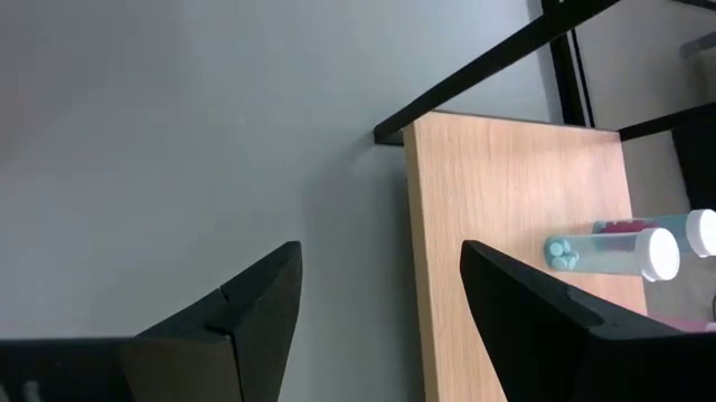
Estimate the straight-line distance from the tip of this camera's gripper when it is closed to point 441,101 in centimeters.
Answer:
10.2

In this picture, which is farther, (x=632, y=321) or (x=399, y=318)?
(x=399, y=318)

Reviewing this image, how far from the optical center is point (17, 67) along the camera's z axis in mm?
167

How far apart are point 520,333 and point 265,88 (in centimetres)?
18.9

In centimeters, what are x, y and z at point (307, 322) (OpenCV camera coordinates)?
(-2.7, 7.0, 20.9)

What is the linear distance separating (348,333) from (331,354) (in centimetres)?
1.5

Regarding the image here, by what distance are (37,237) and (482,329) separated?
0.19 metres

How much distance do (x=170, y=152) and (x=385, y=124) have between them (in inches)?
4.85

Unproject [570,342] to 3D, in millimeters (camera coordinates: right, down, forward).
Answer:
(38, 25, 64)

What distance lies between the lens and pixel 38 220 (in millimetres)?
163

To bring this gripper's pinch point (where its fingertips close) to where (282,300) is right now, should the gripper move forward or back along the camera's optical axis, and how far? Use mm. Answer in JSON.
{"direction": "back", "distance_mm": 27}

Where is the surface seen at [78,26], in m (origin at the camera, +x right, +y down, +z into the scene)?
(-0.138, -0.087, 0.180)

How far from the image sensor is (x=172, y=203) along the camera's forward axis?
188 mm

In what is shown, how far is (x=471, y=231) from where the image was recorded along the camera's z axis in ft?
0.69

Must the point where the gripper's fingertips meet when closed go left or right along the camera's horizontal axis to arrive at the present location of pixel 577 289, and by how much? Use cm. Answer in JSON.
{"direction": "right", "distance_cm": 3.6}

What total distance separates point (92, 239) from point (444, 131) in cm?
19.0

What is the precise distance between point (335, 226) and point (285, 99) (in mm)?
82

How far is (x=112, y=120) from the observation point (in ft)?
0.59

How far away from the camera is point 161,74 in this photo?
19.3 cm

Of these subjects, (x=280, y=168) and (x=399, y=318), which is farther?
(x=399, y=318)

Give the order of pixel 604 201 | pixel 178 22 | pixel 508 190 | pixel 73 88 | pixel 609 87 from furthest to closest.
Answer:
1. pixel 609 87
2. pixel 604 201
3. pixel 508 190
4. pixel 178 22
5. pixel 73 88

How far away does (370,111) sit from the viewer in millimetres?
245

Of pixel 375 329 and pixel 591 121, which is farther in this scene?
pixel 591 121

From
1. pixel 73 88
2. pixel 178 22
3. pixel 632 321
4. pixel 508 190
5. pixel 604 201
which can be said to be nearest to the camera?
pixel 632 321

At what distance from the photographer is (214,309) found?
65mm

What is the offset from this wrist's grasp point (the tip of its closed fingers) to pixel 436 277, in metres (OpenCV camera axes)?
(0.034, 0.023, 0.087)

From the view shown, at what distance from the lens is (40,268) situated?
162mm
